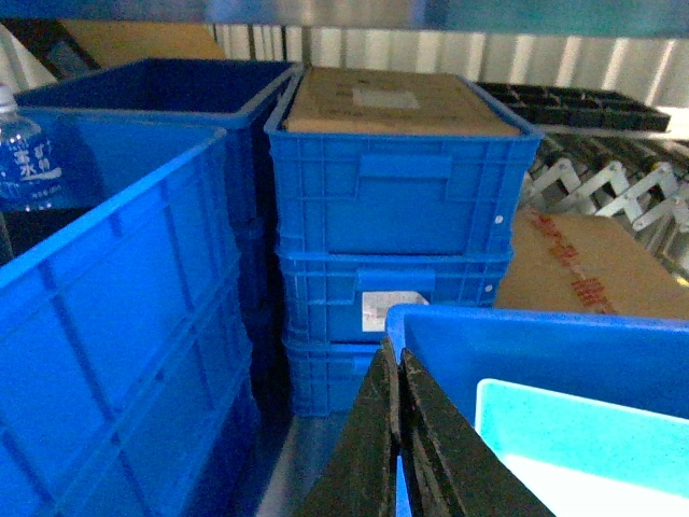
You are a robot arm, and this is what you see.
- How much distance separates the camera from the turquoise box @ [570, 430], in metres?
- 0.449 m.
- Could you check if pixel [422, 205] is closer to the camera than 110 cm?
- Yes
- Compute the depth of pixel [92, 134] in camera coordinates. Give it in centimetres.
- Around 51.0 cm.
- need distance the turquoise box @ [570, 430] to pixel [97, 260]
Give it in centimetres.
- ~46.0 cm
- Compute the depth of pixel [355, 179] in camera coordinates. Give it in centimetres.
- 50.9 cm, roughly.
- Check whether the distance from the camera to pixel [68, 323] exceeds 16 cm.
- Yes
